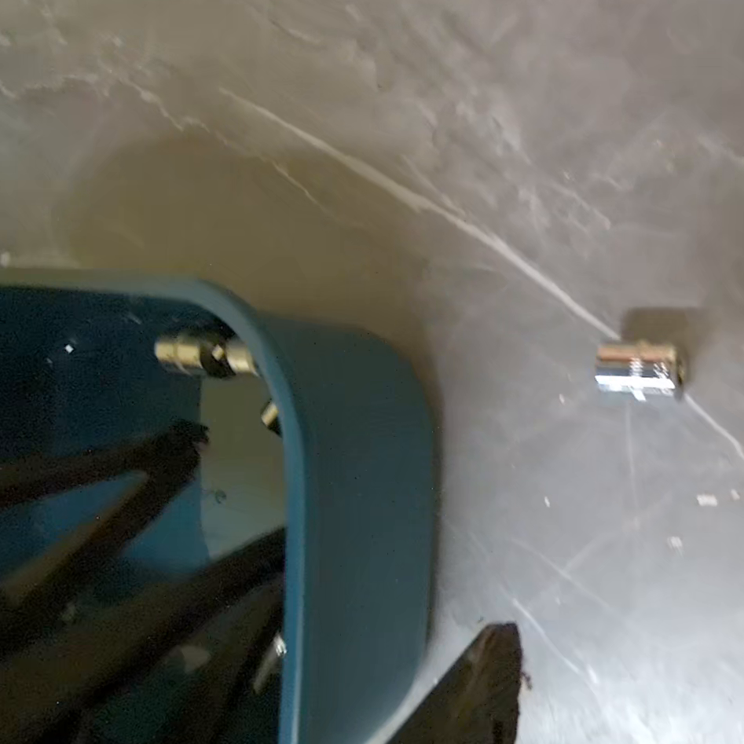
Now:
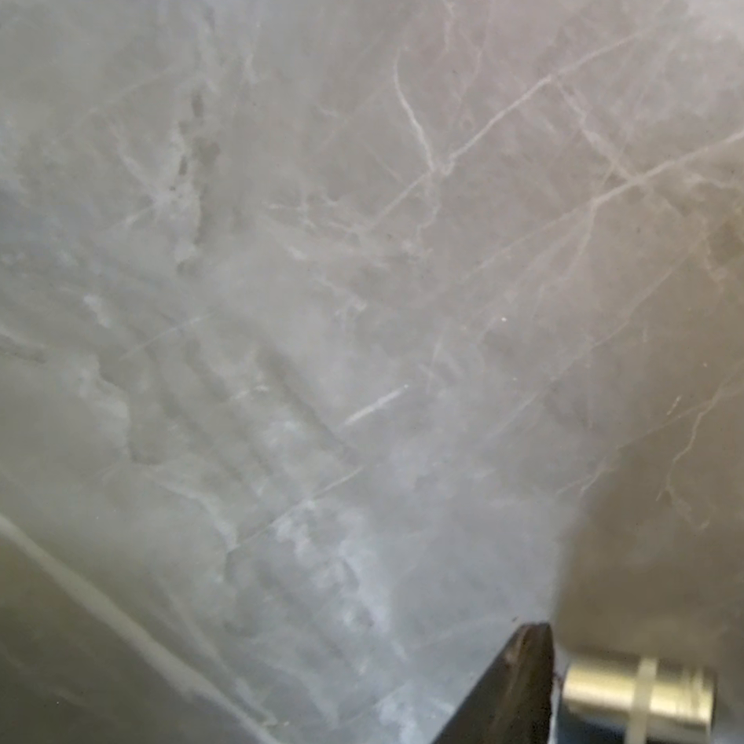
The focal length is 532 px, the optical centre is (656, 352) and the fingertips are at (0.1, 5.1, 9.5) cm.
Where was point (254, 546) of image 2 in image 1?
[446, 122]
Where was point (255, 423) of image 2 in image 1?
[441, 54]
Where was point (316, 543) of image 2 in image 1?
[478, 112]
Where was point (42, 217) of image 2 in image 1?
out of view
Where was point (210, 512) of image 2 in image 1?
[421, 109]
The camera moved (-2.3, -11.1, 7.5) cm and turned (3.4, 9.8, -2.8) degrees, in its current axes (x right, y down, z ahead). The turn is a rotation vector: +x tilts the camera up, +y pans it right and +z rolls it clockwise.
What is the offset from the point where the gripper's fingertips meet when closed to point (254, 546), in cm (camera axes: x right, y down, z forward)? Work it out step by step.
Match in image 1: (446, 122)
Lens distortion: small, but non-square pixels can throw off triangulation
Depth by eye ≈ 11.1 cm
Right of the camera ≈ -8.4 cm
Down from the camera ≈ 3.8 cm
Offset = (right, down, depth) − fingertips = (-8.4, 3.8, 11.1) − (0.1, 5.1, 9.5) = (-8.5, -1.3, 1.6) cm
Between the fingers? no
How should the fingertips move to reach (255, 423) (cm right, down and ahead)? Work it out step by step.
Match in image 1: (441, 54)
Lens distortion: small, but non-square pixels can throw off triangulation
Depth by eye ≈ 11.3 cm
Right of the camera = (x − centre x) × depth / focal length = (255 − 656) × 11.3 / 532 = -8.5 cm
Down from the camera = (y − centre y) × depth / focal length = (423 − 352) × 11.3 / 532 = 1.5 cm
Offset = (right, down, depth) − fingertips = (-8.5, 1.5, 11.3) − (0.1, 5.1, 9.5) = (-8.6, -3.6, 1.8) cm
Between the fingers? no
